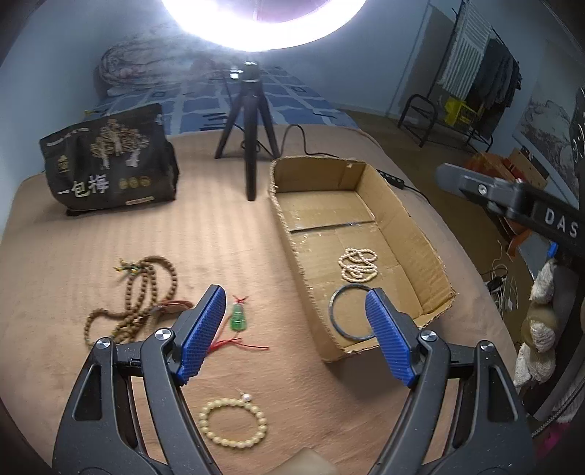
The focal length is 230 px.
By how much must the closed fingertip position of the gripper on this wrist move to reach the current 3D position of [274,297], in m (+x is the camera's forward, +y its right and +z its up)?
(0.111, -0.020, -0.039)

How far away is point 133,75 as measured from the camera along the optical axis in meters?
0.602

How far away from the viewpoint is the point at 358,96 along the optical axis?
1.608 m

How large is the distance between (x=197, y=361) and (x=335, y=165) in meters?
0.326

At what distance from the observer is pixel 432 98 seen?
1610 mm

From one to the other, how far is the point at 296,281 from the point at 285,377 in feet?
0.345

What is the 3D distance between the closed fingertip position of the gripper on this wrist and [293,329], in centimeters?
11.5

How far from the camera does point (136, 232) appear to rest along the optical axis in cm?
25.7

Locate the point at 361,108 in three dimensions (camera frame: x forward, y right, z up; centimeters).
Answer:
(171.0, 60.0, 107.3)

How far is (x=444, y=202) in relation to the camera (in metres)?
1.049

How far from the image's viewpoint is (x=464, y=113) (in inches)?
55.33

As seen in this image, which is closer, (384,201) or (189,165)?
(384,201)

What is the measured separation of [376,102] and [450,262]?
1.873 meters

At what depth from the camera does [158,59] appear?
0.611 m

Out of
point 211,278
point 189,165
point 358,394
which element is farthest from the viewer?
point 189,165

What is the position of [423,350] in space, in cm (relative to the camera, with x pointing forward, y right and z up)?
(6.5, 4.9, -4.5)

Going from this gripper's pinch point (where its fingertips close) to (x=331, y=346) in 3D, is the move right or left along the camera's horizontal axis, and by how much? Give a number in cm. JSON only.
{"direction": "right", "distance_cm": 3.2}

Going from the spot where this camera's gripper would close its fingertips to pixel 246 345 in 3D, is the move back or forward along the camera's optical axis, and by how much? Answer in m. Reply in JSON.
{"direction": "forward", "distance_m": 0.069}

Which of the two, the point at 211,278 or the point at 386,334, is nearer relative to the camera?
the point at 386,334

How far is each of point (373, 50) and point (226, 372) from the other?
202.1 cm

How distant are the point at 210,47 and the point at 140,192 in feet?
2.768

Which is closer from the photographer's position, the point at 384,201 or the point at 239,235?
the point at 239,235

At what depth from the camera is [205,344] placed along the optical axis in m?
0.082

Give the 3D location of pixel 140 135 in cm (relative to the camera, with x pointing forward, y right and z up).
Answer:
(22.4, -19.8, 12.4)

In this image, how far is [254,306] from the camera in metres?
0.231

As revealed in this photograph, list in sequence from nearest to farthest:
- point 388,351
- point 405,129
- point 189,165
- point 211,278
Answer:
point 388,351 → point 211,278 → point 189,165 → point 405,129

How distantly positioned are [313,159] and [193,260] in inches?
8.58
